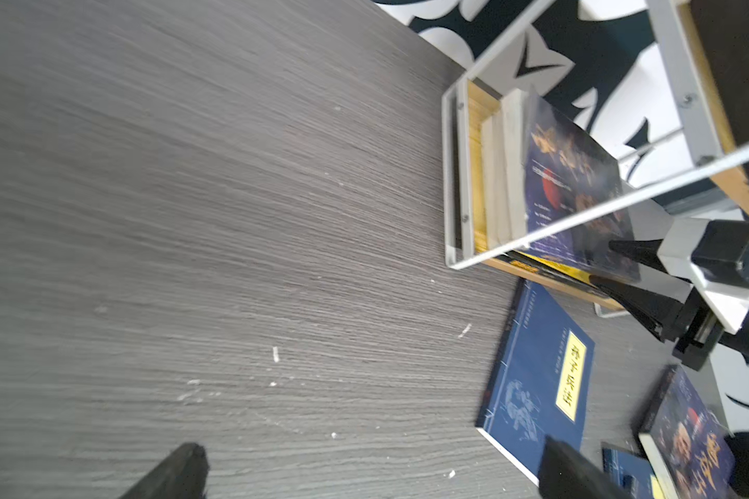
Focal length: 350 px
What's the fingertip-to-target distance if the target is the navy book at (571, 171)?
14.3 inches.

